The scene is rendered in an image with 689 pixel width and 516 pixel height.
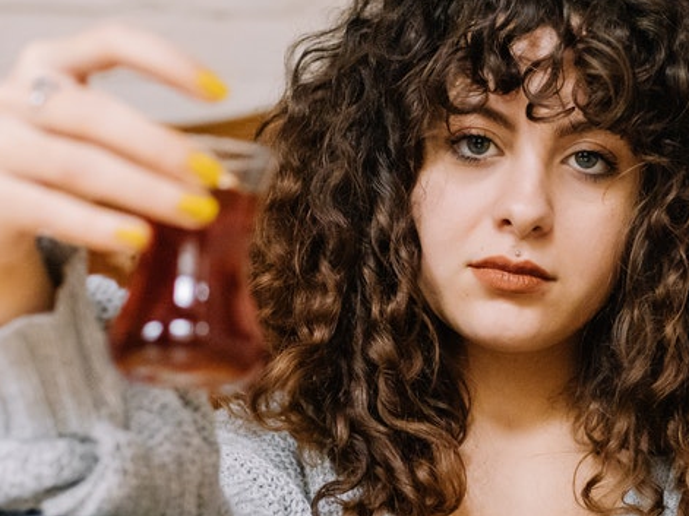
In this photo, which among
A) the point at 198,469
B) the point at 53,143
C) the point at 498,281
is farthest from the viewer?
the point at 498,281

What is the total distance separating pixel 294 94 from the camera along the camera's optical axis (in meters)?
1.37

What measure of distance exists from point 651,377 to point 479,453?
0.17 meters

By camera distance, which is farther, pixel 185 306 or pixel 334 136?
pixel 334 136

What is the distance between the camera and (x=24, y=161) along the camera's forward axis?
2.16 ft

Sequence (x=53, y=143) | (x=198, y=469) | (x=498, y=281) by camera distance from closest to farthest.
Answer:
(x=53, y=143) < (x=198, y=469) < (x=498, y=281)

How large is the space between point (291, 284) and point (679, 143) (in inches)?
14.8

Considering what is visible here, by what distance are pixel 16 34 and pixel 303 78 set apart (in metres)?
0.64

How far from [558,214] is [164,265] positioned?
1.65ft

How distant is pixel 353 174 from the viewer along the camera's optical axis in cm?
124

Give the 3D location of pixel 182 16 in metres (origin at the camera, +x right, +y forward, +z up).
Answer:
(-0.22, 1.90, 0.33)

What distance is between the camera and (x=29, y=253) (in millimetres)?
694

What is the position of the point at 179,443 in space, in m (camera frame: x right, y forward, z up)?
(-0.09, 0.77, -0.10)

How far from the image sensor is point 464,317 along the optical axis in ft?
3.69

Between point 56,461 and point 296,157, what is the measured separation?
0.66 m

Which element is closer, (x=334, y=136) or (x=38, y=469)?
(x=38, y=469)

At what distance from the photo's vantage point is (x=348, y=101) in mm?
1281

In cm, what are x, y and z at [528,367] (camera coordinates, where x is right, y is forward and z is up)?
(17, 124, -10)

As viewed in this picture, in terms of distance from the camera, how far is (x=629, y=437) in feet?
3.94

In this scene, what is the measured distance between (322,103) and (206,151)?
642 millimetres

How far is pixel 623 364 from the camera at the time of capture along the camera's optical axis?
122cm

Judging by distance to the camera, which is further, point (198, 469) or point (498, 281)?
point (498, 281)

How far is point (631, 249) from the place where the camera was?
4.04ft
